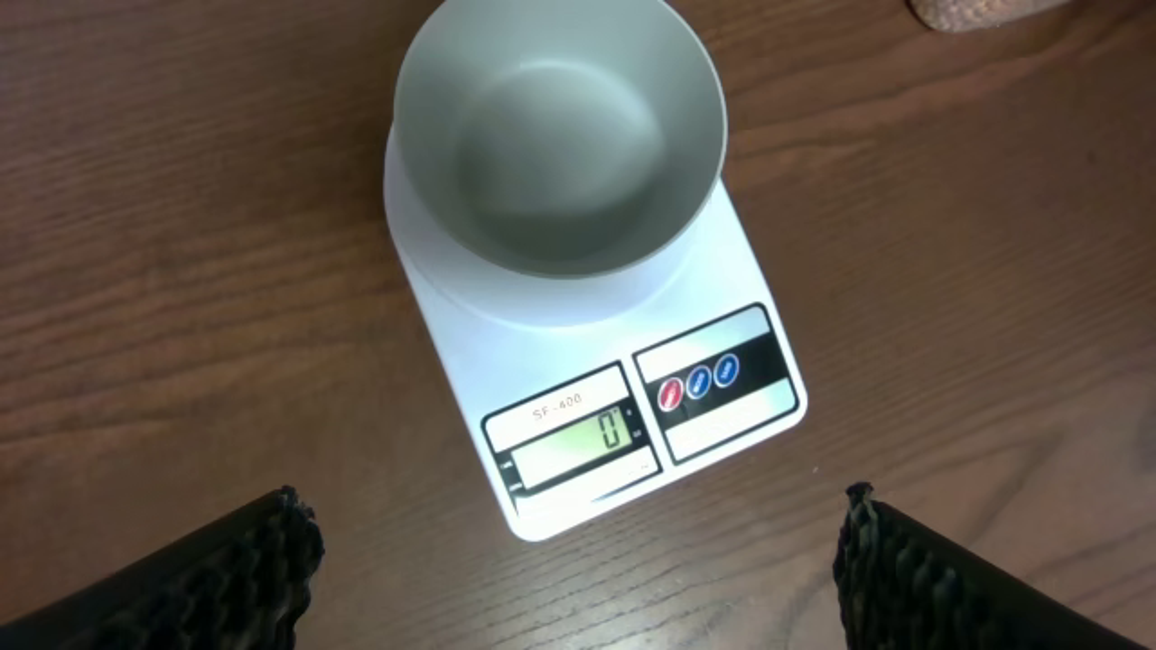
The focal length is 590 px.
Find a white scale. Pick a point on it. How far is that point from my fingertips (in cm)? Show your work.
Where the fingertips would meet: at (576, 533), depth ~ 9.5 cm
White scale: at (624, 369), depth ~ 26.4 cm
Forward = object depth - fingertip depth = 26.4 - 9.5 = 16.9 cm
Right of the fingertips ~ 2.0 cm
Down from the fingertips ~ -1.4 cm
Distance = sqrt(forward**2 + right**2 + down**2) = sqrt(16.9**2 + 2.0**2 + (-1.4)**2) = 17.1 cm
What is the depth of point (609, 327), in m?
0.263
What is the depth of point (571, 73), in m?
0.253
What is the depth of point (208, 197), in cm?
27.4
